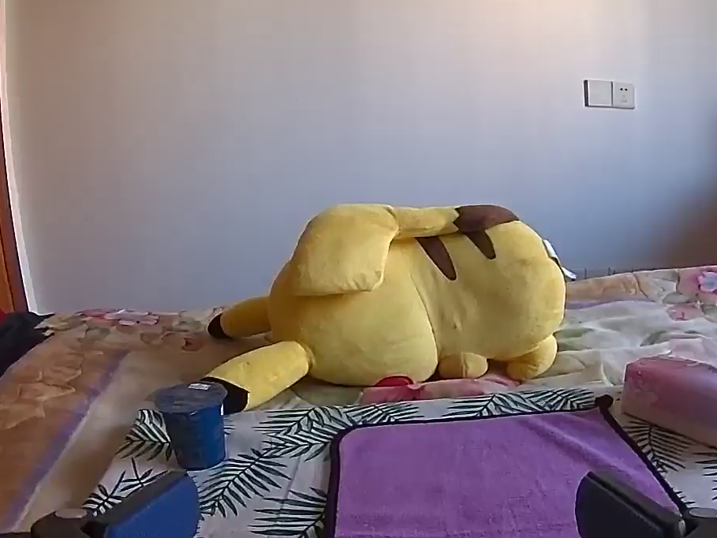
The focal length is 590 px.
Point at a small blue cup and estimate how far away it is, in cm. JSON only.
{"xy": [191, 426], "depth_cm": 47.5}
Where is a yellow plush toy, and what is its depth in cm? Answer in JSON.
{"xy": [410, 300], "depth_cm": 68.0}
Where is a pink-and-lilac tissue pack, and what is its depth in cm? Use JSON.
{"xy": [702, 406], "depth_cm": 48.7}
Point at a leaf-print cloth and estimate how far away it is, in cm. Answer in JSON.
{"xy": [268, 505], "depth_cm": 44.6}
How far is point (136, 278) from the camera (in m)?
1.654
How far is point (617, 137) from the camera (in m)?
1.568
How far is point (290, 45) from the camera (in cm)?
145.6
